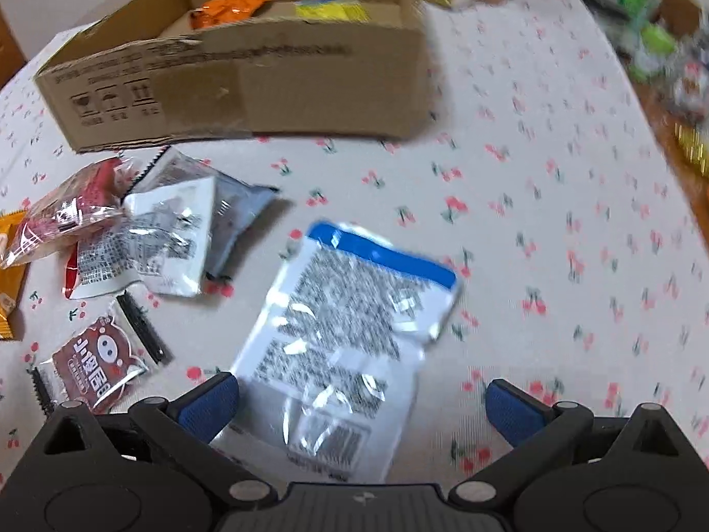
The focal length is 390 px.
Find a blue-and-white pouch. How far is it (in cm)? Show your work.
Pixel: (346, 334)
Edge pixels: (258, 318), (415, 382)
Size in the image = sqrt((415 - 258)^2 + (382 - 318)^2) = 170 px
Physical size ≈ 7.4 cm
Distance from the camera = focal length * physical size / size in the image = 390 * 7.4 / 170 = 17.0 cm
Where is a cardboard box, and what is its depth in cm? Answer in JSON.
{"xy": [254, 87], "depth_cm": 18.6}
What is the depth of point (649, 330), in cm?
17.3
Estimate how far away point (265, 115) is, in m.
0.205
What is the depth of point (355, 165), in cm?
21.4
